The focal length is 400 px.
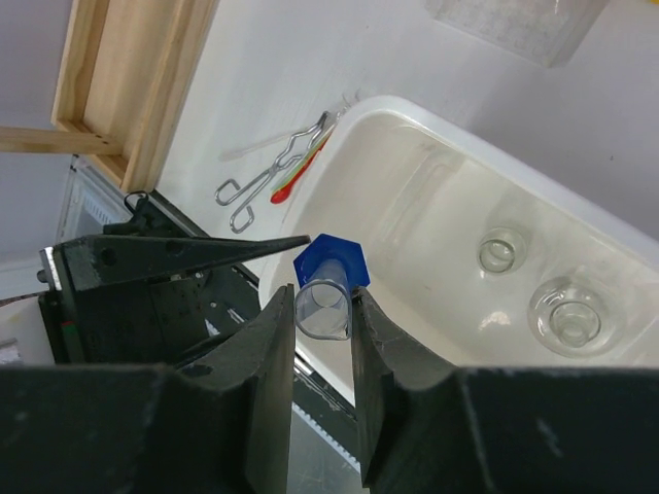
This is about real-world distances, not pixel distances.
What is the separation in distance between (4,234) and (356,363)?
0.92m

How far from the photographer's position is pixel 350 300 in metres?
0.14

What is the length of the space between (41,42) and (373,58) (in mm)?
562

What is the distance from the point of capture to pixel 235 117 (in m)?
0.58

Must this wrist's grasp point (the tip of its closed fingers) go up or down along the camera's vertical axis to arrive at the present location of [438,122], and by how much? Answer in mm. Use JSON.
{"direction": "up", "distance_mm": 103}

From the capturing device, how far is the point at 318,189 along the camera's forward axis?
13.15 inches

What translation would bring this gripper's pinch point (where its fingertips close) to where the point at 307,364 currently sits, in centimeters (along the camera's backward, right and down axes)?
(-43.7, -3.0, 15.3)

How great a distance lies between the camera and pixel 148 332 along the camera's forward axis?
0.634 ft

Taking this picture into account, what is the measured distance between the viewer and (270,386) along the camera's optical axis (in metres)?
0.08

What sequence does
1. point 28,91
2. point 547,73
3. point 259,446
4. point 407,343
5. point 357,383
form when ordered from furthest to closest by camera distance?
point 28,91, point 547,73, point 357,383, point 407,343, point 259,446

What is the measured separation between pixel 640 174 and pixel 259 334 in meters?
0.41

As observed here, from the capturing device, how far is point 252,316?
619 millimetres

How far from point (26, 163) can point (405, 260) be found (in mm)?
715

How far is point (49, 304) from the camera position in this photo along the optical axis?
0.534ft

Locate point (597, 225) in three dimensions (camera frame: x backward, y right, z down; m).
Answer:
(-0.237, 0.160, -0.013)

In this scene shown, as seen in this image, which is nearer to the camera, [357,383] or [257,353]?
[257,353]

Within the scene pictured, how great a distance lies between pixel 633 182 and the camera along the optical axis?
0.37 metres

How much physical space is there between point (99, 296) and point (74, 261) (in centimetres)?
1.9

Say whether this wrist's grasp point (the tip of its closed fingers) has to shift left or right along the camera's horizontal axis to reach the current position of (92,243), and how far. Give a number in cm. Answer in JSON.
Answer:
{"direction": "left", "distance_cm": 9.3}

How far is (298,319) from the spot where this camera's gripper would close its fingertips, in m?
0.02

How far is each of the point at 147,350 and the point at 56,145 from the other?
0.59 m

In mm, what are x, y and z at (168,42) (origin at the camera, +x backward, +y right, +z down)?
(-562, -227, -290)

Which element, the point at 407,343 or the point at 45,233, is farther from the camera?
the point at 45,233

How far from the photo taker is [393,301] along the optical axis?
50.4 cm

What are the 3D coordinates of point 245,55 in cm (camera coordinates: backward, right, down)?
(-55.4, -11.6, -26.8)

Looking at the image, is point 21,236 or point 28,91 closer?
point 28,91

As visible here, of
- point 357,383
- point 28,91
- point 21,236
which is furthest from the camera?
point 21,236
